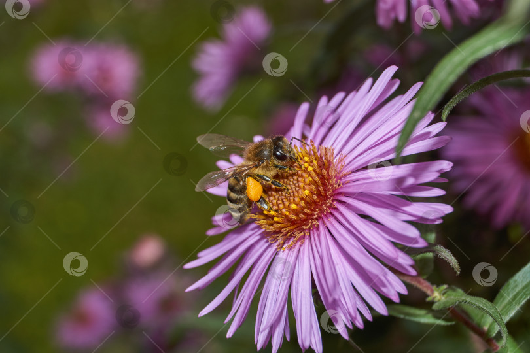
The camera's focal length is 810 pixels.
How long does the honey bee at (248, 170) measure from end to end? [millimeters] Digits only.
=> 15
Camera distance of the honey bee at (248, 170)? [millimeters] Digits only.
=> 107
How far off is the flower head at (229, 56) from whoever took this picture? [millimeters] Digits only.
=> 163
